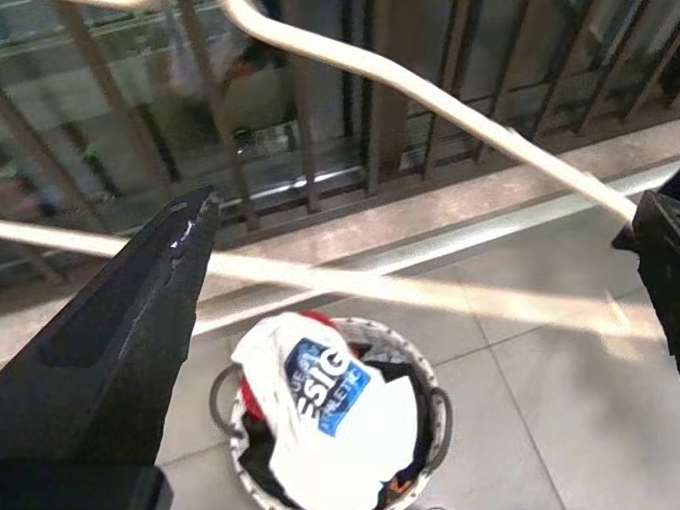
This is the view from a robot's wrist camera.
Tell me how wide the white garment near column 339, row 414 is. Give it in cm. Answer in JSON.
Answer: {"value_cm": 33}
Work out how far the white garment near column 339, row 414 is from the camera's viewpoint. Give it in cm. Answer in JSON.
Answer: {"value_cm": 96}
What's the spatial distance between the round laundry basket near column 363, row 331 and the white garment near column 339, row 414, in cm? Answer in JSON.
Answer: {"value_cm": 21}
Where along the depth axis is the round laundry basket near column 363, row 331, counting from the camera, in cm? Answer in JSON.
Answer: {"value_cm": 113}
